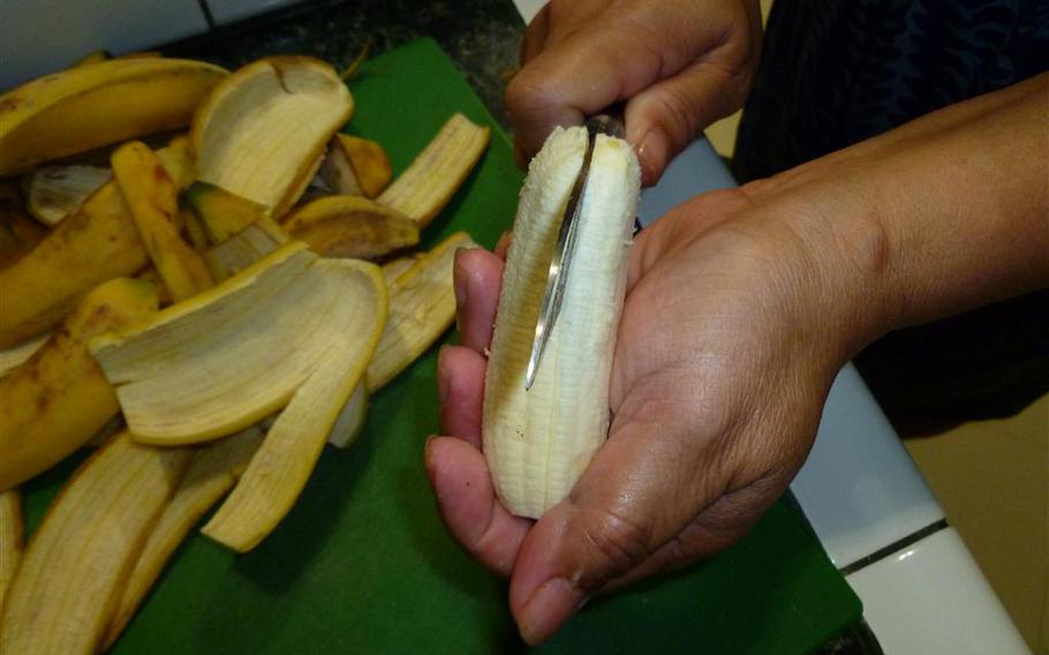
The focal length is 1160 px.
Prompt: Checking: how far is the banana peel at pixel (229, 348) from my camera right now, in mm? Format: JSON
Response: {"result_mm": 418}

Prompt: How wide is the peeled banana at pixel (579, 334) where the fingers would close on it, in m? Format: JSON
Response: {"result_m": 0.037}

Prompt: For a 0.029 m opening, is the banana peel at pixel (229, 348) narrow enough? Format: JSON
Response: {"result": false}

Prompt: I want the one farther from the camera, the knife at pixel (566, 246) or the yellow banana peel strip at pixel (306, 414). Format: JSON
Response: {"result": "yellow banana peel strip"}

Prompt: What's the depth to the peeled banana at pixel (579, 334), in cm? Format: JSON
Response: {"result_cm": 35.4}

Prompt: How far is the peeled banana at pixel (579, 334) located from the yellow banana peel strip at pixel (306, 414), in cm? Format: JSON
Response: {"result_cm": 11.9}

